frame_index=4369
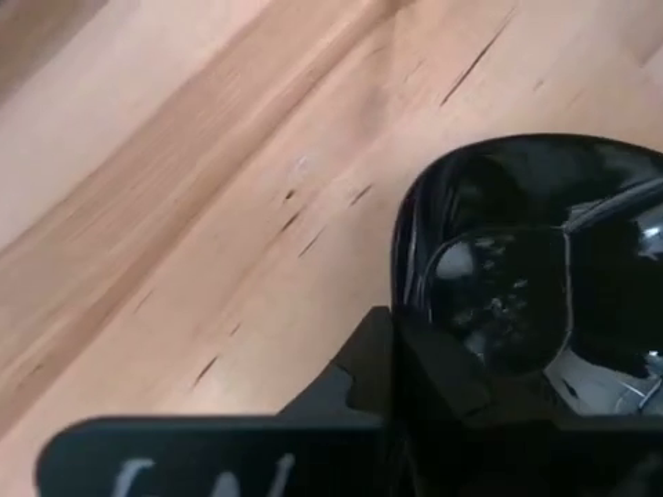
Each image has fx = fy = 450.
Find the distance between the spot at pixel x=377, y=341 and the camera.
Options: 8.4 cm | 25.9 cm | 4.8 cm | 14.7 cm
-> 8.4 cm
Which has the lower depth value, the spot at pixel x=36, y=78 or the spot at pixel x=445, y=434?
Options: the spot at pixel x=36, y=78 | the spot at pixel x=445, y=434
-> the spot at pixel x=445, y=434
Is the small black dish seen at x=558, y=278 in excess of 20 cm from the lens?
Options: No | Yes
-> No
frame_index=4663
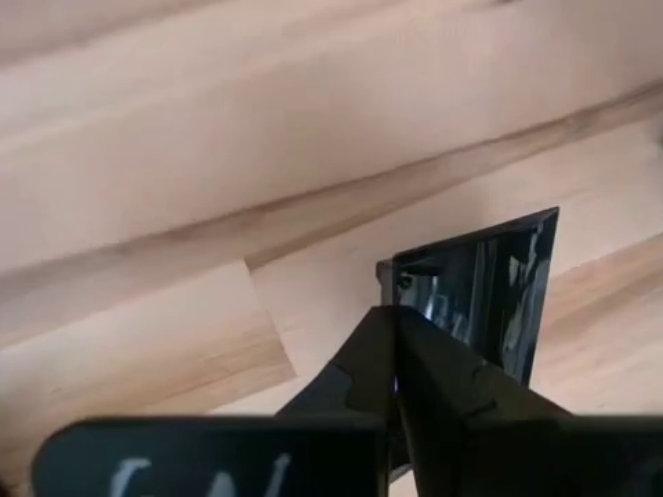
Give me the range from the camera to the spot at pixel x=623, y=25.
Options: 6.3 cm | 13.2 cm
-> 13.2 cm
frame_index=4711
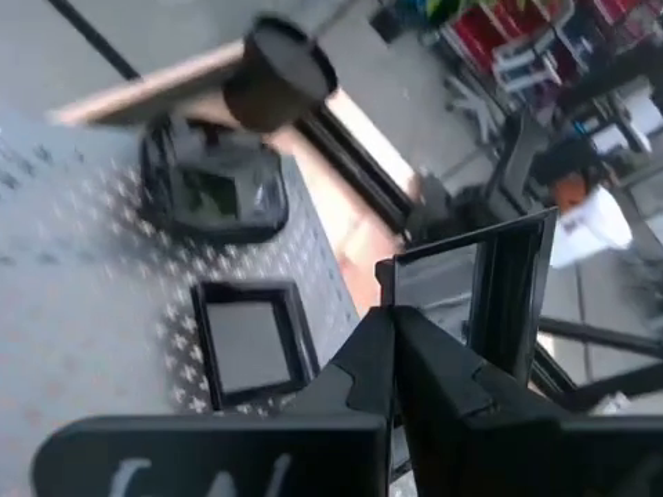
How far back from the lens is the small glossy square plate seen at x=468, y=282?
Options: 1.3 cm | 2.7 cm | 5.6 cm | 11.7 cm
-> 11.7 cm
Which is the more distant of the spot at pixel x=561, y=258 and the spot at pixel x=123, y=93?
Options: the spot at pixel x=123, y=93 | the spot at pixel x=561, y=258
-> the spot at pixel x=561, y=258
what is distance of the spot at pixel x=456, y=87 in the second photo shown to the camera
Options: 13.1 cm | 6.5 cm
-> 13.1 cm
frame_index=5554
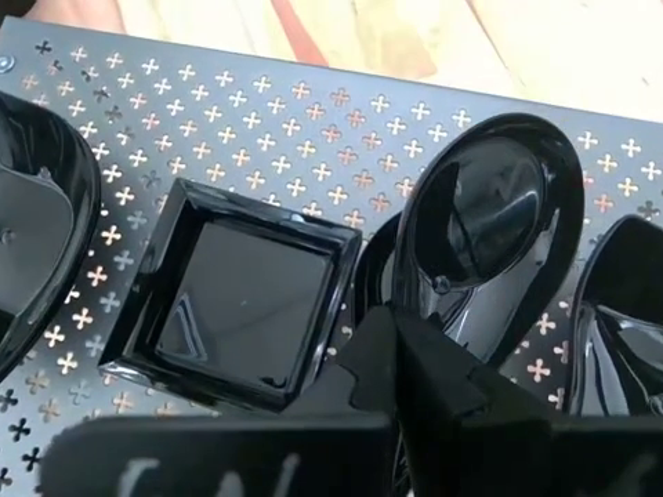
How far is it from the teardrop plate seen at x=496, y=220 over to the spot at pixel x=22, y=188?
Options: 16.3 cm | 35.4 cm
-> 16.3 cm
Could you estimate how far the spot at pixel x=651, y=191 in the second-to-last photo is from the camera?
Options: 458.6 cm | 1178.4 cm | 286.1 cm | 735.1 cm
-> 458.6 cm
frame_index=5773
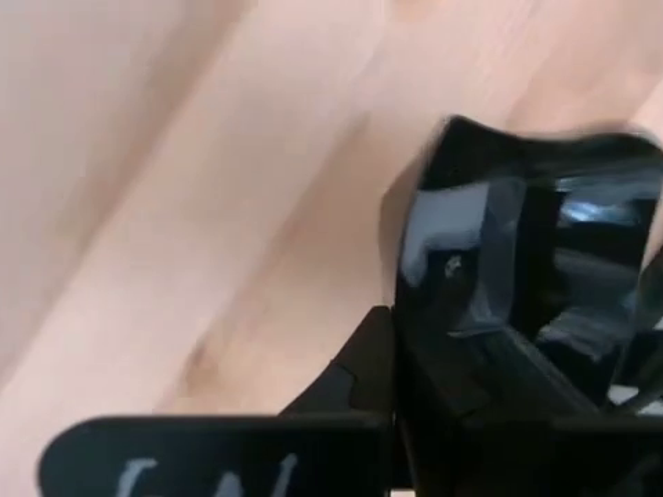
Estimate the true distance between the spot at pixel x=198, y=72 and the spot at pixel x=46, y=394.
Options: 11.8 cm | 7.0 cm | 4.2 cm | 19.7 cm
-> 11.8 cm
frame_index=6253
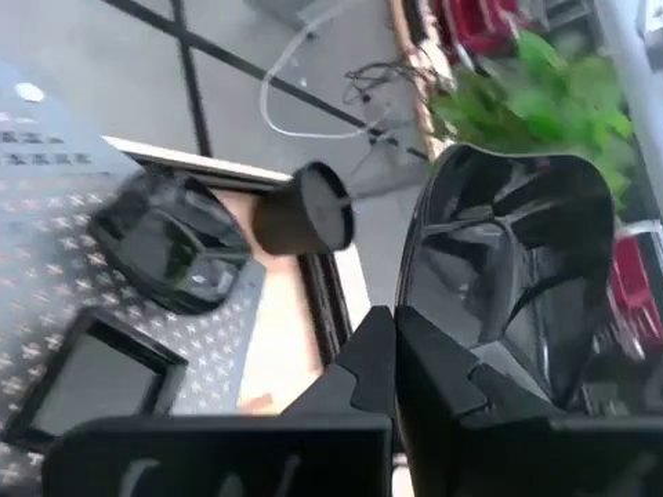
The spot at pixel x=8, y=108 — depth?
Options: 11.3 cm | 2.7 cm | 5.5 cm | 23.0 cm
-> 23.0 cm
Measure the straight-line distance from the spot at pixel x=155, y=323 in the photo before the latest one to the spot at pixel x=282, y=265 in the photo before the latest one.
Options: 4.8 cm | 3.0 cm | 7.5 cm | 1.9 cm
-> 4.8 cm
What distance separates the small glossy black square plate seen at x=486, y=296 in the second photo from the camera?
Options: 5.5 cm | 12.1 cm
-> 12.1 cm
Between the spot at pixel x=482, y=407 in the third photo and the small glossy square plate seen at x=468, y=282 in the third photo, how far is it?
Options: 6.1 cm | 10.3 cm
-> 6.1 cm
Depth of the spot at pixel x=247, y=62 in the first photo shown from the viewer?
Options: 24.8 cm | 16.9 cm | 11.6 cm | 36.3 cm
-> 11.6 cm
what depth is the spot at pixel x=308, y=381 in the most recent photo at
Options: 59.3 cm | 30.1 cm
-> 59.3 cm
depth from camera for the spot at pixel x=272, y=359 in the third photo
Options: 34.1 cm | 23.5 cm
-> 23.5 cm
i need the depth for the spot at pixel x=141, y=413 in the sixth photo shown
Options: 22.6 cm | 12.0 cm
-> 22.6 cm
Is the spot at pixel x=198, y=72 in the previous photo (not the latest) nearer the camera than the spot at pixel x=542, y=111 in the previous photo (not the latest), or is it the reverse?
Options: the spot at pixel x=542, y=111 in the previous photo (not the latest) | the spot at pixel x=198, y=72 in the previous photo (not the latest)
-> the spot at pixel x=198, y=72 in the previous photo (not the latest)
